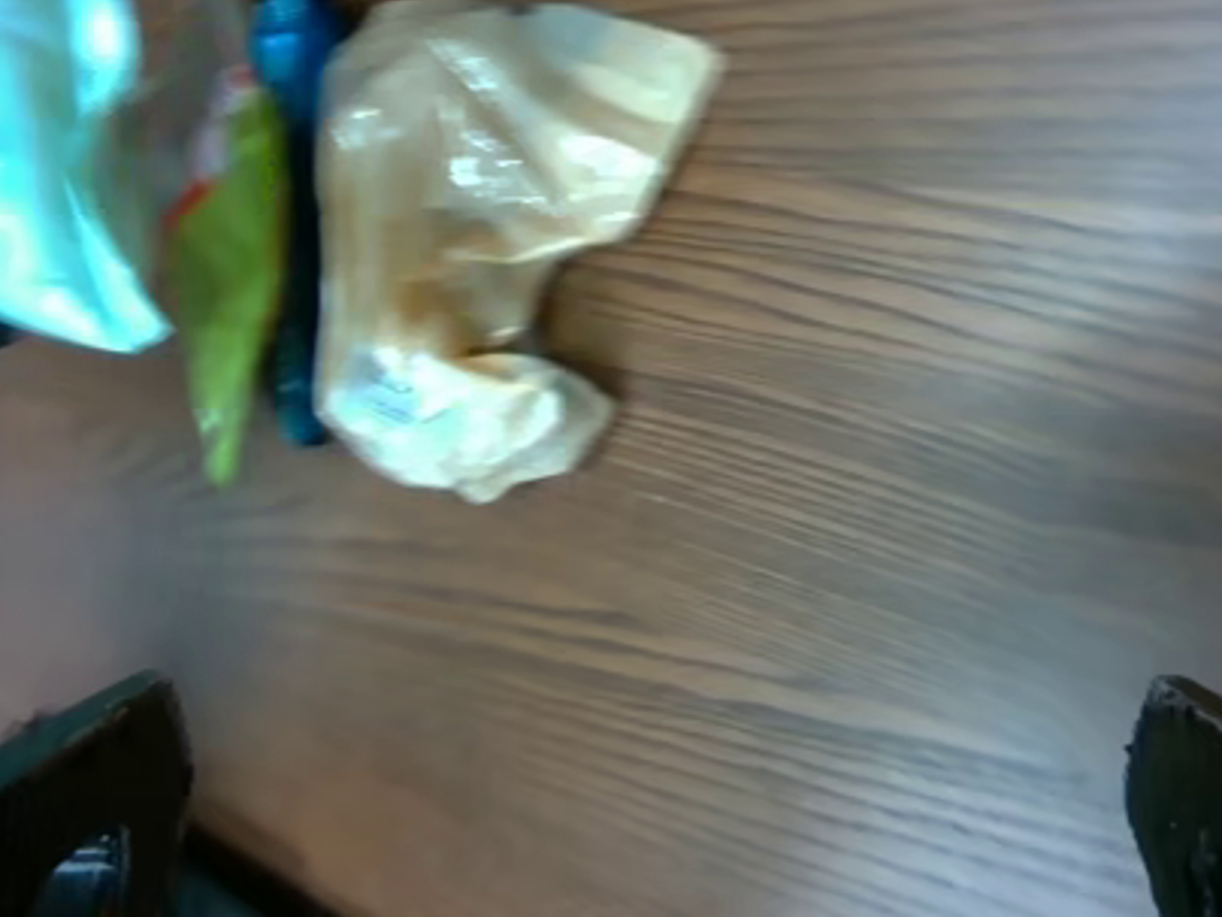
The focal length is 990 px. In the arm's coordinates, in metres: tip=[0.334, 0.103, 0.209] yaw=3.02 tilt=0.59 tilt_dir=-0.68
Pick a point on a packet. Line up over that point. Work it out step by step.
Packet: at (512, 113)
Spot straight below the gripper: (1033, 406)
Error right in the picture ≈ -0.164 m
Error up in the picture ≈ 0.088 m
Picture right, in the arm's axes = (cos(yaw), sin(yaw)) = (cos(3.02), sin(3.02)) = (-0.993, 0.121)
Picture up, in the arm's axes = (-sin(yaw), cos(yaw)) = (-0.121, -0.993)
Move = error right · picture right + error up · picture up = -0.164 · (-0.993, 0.121) + 0.088 · (-0.121, -0.993) = (0.152, -0.107) m
Goal = tip + move = (0.334, 0.103) + (0.152, -0.107) = (0.486, -0.004) m
Distance to move = √(0.152² + (-0.107)²) = 0.186 m
Already lined up (within 0.02 m)? 0.186 ≥ 0.02, so no
